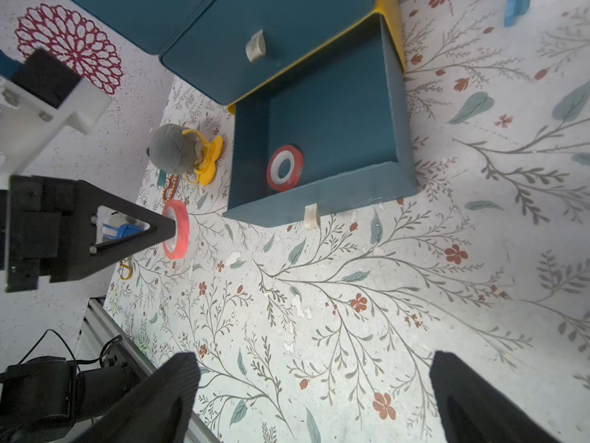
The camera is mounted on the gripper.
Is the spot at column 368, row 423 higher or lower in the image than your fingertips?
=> lower
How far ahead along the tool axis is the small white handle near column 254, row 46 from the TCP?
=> about 0.176 m
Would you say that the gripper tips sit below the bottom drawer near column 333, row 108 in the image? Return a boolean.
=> true
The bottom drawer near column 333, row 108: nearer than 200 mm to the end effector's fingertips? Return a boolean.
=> false
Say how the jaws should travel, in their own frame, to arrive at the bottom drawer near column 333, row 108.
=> right: 0.020 m, then up: 0.067 m, then forward: 0.260 m
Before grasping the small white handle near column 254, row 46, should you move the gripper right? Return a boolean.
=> false
